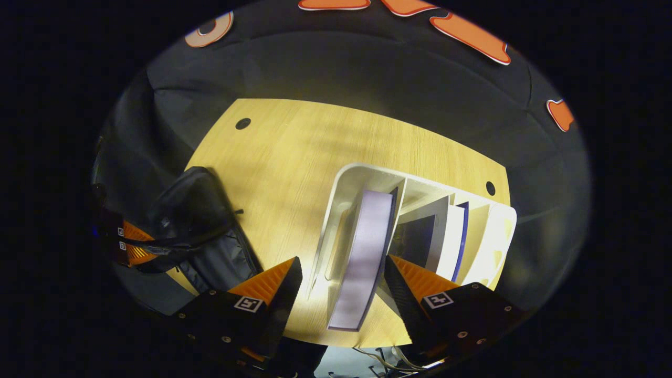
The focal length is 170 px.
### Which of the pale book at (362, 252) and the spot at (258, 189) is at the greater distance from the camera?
The spot at (258, 189).

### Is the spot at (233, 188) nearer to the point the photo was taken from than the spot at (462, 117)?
No.

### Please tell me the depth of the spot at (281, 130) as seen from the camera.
About 0.425 metres.

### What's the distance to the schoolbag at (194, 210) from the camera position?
About 0.294 metres.

